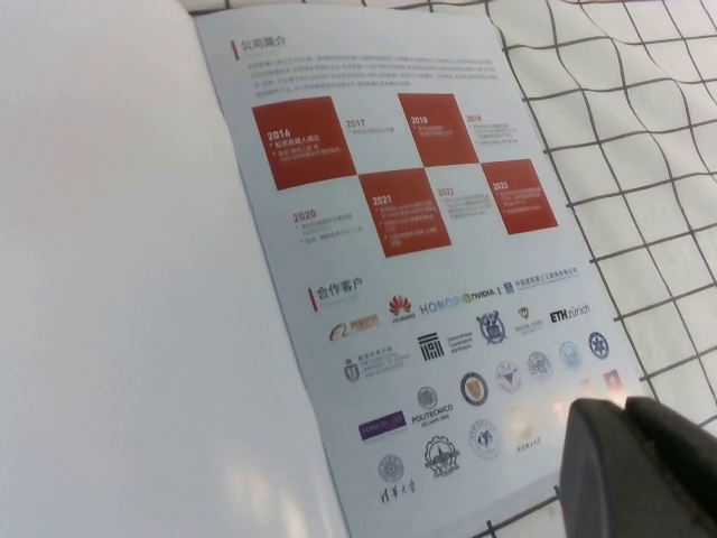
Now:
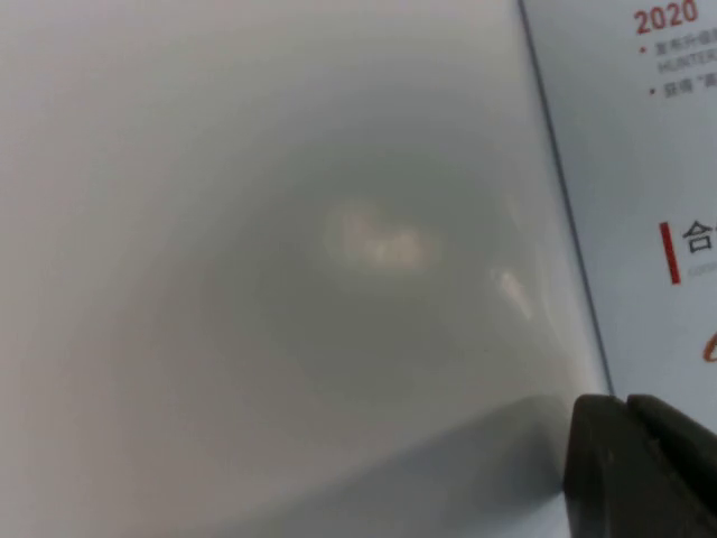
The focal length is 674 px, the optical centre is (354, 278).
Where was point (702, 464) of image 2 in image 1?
on the gripper
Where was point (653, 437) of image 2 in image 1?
on the gripper
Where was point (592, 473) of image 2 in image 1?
on the gripper
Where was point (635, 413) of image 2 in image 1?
on the gripper
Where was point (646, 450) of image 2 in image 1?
on the gripper
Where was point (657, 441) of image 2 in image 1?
on the gripper
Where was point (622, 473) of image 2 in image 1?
on the gripper
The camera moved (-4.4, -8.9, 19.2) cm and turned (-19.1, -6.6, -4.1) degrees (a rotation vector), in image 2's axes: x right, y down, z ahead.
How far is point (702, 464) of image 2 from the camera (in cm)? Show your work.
Match in image 1: it moves with the camera, so can't triangulate
Depth by eye ≈ 8.7 cm
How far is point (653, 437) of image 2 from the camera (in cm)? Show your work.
Match in image 1: it moves with the camera, so can't triangulate
Depth by eye ≈ 9.5 cm
